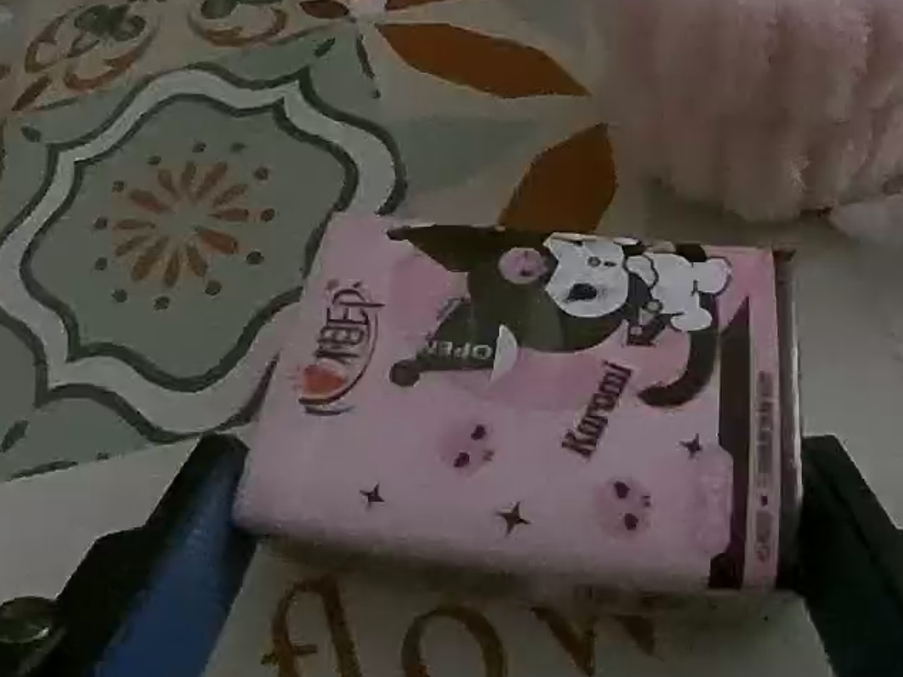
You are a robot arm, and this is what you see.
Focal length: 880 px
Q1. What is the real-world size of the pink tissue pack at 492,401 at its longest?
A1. roughly 0.069m

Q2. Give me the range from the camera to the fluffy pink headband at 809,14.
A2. roughly 0.123m

